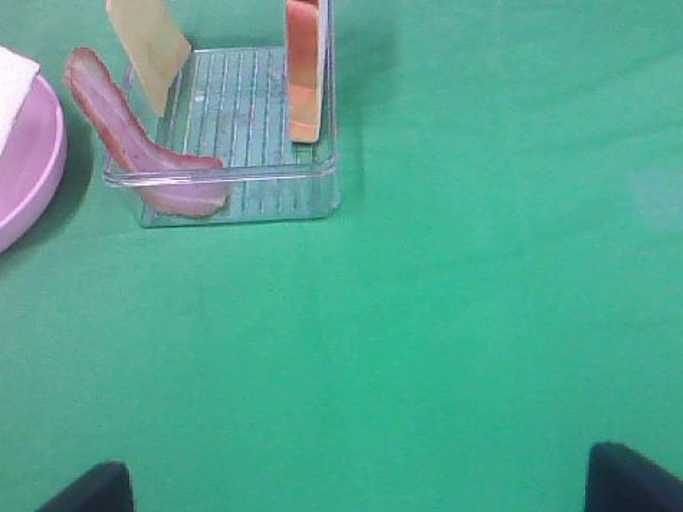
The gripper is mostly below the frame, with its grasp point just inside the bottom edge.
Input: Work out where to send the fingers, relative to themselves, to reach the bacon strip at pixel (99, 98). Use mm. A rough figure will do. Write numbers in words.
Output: left: one hundred twenty-seven millimetres / up: forty-two millimetres / forward: three hundred seven millimetres
